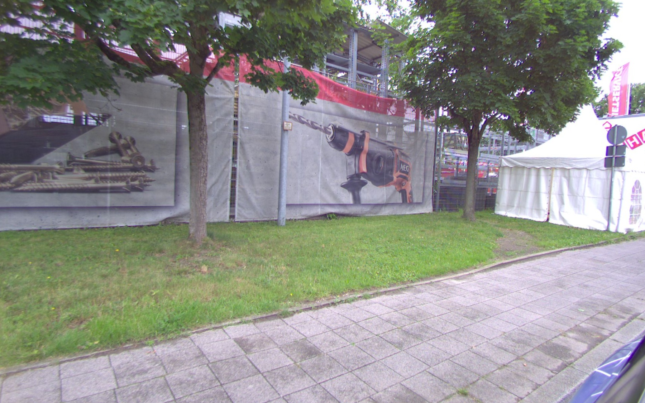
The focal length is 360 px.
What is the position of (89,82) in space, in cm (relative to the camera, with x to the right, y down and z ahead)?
(-274, -134, 414)

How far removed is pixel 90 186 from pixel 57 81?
12.5 feet

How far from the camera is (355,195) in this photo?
11.1m

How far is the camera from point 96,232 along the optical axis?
6507 mm

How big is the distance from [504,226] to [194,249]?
9572 mm

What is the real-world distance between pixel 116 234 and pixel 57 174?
5.36 ft

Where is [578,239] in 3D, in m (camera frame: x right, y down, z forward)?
(6.19, 0.87, 8.64)

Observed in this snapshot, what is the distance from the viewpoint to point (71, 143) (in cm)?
671

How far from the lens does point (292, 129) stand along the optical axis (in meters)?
9.61

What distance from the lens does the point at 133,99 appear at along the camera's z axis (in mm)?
7288

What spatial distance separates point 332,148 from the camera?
10461 mm

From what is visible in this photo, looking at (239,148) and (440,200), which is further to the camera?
(440,200)

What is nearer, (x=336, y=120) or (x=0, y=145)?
(x=0, y=145)

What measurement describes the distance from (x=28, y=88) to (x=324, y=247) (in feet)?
15.3

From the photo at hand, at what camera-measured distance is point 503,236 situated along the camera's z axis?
9.22 metres

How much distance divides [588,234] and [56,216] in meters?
12.9

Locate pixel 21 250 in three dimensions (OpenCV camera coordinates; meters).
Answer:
(-4.17, 0.65, 4.93)

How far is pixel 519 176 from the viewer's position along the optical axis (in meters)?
13.8

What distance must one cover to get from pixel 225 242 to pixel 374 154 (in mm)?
6607

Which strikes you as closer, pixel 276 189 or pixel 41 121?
pixel 41 121

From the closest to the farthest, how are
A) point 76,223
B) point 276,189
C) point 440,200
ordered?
point 76,223 → point 276,189 → point 440,200

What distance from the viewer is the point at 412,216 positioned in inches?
449

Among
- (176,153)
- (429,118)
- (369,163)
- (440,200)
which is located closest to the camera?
(176,153)
